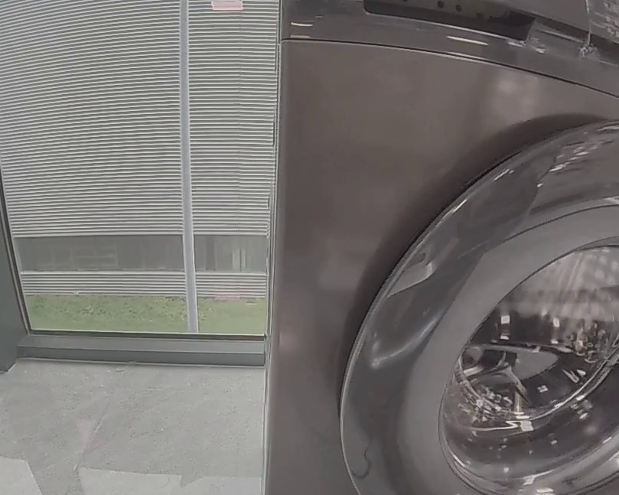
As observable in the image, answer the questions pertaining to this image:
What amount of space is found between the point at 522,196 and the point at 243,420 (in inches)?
32.28

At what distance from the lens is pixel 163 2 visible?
870 mm

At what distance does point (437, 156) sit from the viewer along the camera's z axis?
279 mm

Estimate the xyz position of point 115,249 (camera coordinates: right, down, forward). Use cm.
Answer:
(-53.8, -0.7, 103.3)

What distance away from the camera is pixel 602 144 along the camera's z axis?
27.5 centimetres

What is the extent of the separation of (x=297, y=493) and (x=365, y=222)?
29.3cm

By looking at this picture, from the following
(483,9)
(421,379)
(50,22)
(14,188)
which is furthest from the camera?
(14,188)

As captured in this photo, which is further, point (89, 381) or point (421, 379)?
point (89, 381)

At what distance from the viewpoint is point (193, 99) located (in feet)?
3.110

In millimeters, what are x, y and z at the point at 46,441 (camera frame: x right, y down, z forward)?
(-596, 431, 713)

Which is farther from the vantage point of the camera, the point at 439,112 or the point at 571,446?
the point at 571,446

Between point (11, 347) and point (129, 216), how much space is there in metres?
0.560

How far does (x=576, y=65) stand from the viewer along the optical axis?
0.260m

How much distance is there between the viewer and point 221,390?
3.230ft

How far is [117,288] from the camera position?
42.03 inches

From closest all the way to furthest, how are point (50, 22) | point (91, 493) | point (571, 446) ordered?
point (571, 446) < point (91, 493) < point (50, 22)

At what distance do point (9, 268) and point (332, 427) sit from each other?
3.653ft

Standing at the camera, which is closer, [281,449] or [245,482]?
[281,449]

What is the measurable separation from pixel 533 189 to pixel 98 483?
854 mm

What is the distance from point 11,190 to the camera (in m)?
0.943

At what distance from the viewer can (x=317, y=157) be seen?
0.274 m

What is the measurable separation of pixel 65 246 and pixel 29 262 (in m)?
0.139

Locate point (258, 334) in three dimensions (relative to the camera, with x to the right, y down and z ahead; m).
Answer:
(-0.151, 0.259, 1.161)
